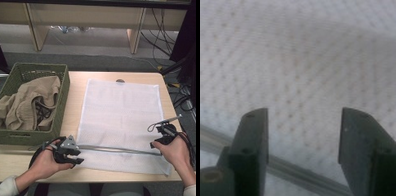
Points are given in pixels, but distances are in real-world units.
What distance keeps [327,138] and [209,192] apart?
0.10 m

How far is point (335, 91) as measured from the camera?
0.504ft

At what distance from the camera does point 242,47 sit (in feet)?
0.52

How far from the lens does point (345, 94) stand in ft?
0.50

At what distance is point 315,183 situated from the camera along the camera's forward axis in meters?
0.15

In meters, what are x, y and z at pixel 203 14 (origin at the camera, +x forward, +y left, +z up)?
(0.160, 0.055, 0.049)

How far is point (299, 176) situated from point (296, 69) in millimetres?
59

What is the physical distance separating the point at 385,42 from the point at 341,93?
0.117 ft

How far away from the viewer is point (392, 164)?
73mm

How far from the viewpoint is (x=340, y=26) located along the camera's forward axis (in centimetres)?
15.5

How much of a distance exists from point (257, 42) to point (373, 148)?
0.10 meters

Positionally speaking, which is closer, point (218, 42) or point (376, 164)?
point (376, 164)

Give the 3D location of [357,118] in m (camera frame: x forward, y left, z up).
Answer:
(0.094, -0.020, -0.007)

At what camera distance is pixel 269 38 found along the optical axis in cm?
15.7

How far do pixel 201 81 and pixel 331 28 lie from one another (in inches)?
3.12

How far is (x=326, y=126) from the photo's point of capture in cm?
15.3

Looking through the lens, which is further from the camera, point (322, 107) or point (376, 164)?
point (322, 107)

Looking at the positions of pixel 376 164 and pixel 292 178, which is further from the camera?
pixel 292 178

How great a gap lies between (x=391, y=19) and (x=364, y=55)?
0.02 metres

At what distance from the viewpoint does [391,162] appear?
0.07 m

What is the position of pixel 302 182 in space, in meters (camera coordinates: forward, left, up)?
(0.151, -0.002, -0.047)
